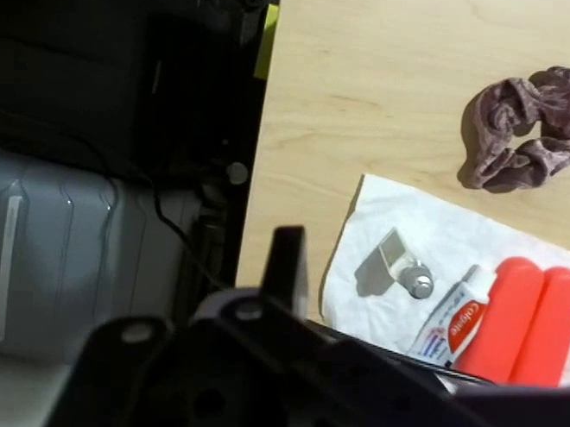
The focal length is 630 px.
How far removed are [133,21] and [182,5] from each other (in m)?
0.075

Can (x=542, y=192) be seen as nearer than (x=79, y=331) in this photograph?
Yes

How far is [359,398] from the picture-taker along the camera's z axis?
0.284ft

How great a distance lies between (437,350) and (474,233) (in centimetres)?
10.2

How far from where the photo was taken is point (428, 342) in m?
0.506

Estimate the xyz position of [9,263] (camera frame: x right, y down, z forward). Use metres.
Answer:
(-0.434, 0.079, 1.080)

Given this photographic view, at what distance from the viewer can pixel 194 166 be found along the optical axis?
106.9cm

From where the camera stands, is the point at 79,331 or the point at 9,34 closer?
the point at 9,34

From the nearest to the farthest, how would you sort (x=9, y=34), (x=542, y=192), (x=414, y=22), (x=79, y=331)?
(x=414, y=22)
(x=542, y=192)
(x=9, y=34)
(x=79, y=331)

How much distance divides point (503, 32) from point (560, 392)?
396 millimetres

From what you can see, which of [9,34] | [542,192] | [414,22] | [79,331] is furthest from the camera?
[79,331]

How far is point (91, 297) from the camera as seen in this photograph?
1.101 metres

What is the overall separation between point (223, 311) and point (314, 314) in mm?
392

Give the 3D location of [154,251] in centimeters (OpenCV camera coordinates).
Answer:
(-21.3, 6.2, 108.8)

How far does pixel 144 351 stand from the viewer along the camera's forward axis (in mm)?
107

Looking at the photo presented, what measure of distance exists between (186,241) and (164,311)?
13.1cm

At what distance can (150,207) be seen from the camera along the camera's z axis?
1063mm

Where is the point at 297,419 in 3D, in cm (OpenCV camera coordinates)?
(0.2, 3.1, 9.7)

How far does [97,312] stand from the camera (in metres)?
1.110

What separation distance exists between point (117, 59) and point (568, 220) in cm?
71.8

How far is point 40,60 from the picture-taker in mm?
972

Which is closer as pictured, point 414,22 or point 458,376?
point 414,22

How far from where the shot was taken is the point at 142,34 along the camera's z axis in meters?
0.960
